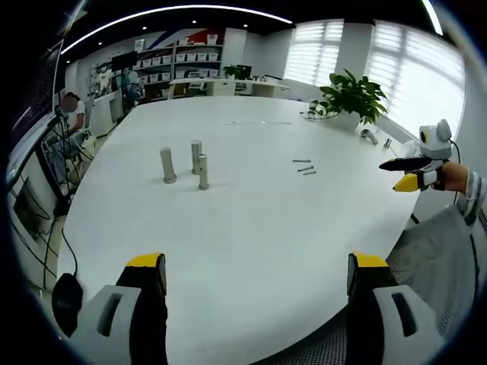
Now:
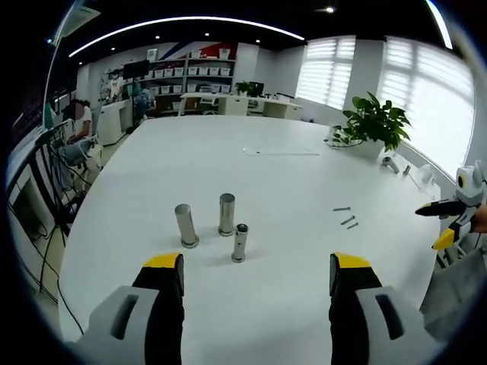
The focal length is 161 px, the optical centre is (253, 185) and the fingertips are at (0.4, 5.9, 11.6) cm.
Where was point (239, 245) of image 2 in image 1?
[203, 174]
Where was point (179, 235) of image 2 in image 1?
[162, 176]
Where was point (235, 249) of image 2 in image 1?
[200, 178]
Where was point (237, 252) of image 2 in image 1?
[202, 182]
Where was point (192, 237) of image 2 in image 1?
[172, 175]
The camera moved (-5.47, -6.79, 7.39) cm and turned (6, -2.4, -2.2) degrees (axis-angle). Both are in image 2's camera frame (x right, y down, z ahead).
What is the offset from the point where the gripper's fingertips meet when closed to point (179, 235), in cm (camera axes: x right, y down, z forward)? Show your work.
In image 1: (162, 176)
Lens distortion: too large to triangulate
Estimated depth ≈ 21.2 cm
Right of the camera ≈ -10.9 cm
Down from the camera ≈ 7.3 cm
From the fingertips = (right, down, depth) - fingertips = (-10.9, 7.3, 21.2) - (0.4, 5.9, 11.6) = (-11.3, 1.4, 9.6) cm
Between the fingers? no
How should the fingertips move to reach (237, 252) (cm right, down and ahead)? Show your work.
In image 1: (202, 182)
Lens distortion: too large to triangulate
Estimated depth ≈ 18.5 cm
Right of the camera ≈ -1.9 cm
Down from the camera ≈ 8.2 cm
From the fingertips = (right, down, depth) - fingertips = (-1.9, 8.2, 18.5) - (0.4, 5.9, 11.6) = (-2.3, 2.3, 6.9) cm
Between the fingers? no
